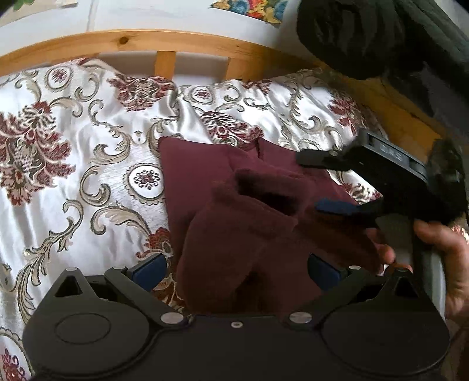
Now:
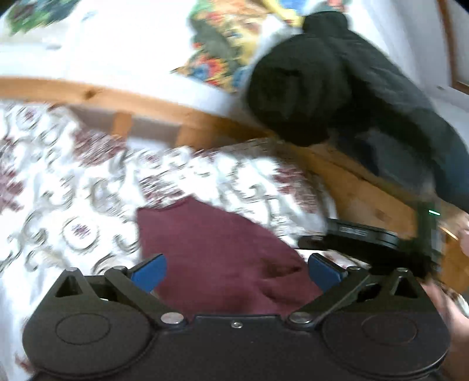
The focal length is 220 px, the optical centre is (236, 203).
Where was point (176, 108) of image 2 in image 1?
[221, 42]
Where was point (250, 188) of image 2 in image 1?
[309, 119]
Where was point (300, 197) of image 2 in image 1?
[356, 129]
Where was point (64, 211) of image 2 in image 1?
[123, 161]
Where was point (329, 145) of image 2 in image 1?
[382, 80]
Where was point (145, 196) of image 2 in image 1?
[209, 133]
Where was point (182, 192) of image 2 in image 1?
[246, 125]
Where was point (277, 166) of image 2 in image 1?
[332, 97]
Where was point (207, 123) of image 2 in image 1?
[255, 54]
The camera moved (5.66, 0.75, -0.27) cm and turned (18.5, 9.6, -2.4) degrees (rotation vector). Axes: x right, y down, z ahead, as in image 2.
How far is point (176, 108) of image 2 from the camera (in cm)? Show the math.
In image 1: (221, 42)
Lens distortion: too large to triangulate
Depth ≈ 53.6 cm
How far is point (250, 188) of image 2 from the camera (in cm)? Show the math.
In image 1: (309, 119)
Lens distortion: too large to triangulate
Depth ≈ 51.0 cm
